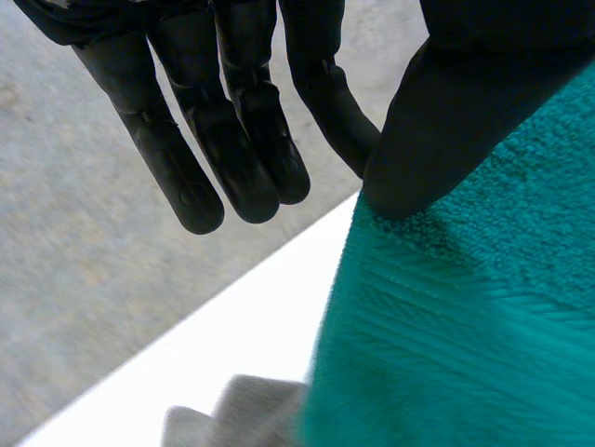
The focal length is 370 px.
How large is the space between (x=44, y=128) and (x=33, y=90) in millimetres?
50

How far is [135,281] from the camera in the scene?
581mm

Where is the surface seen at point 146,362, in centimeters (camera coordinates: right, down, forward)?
(-23.4, 20.9, 55.8)

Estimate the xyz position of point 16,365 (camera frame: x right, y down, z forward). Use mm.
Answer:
(-407, 200, 522)

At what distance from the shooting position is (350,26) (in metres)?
0.703

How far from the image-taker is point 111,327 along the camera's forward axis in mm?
573

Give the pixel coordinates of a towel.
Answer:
(242, 414)

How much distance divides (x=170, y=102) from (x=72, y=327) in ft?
1.237

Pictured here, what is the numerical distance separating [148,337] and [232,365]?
0.208 metres

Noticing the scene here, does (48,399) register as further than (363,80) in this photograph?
No

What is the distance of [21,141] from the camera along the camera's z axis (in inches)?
19.55

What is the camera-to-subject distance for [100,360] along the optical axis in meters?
0.570

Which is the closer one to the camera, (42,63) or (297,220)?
(42,63)

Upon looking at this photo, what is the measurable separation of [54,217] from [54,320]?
0.505ft

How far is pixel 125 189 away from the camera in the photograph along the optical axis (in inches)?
22.04

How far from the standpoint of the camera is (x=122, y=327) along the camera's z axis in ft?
1.904

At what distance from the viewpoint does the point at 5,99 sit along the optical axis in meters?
0.483
